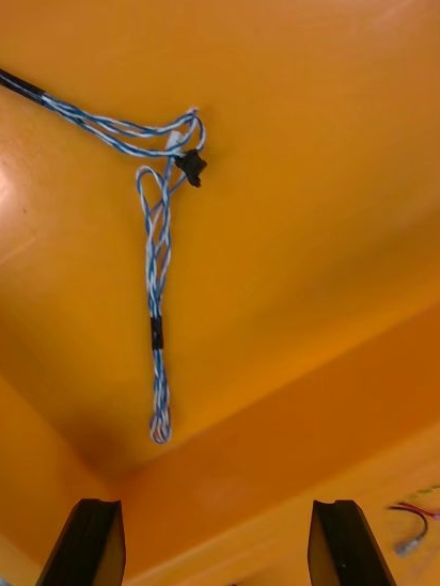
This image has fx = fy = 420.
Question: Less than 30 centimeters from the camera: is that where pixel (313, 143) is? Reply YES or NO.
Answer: YES

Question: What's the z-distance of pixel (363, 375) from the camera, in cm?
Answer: 20.8 centimeters

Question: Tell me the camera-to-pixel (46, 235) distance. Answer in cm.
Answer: 18.6 centimeters

